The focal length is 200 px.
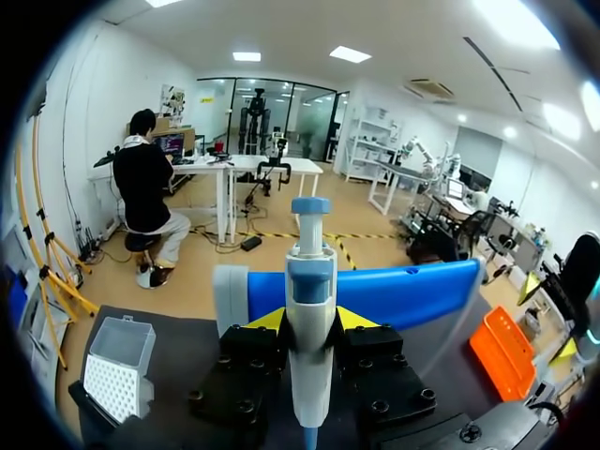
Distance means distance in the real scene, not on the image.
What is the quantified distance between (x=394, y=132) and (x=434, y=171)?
2540 millimetres

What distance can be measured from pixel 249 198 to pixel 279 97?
371.8cm

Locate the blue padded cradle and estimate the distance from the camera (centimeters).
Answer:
(412, 292), 15.3 centimeters

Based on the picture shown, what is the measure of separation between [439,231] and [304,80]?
513.4cm

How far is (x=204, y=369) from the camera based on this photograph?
250 mm

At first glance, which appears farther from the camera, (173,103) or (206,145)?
(206,145)

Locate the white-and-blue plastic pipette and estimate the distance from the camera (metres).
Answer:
(309, 272), 0.084 metres

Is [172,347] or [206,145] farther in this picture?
[206,145]

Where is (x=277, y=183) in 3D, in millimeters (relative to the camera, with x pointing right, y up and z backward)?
(-556, 907, -3409)

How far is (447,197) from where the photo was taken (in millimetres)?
1730

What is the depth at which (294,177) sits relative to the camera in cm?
386.2

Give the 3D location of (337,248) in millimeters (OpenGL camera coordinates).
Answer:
(279, -146, -1999)

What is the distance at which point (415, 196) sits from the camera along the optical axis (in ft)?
12.23

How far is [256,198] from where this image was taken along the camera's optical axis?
9.017 feet

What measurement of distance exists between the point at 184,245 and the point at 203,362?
67.10 inches

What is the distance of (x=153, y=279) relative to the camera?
1143mm

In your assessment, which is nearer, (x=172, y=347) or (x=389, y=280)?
(x=389, y=280)

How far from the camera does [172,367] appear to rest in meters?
0.23

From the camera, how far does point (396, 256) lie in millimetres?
2071
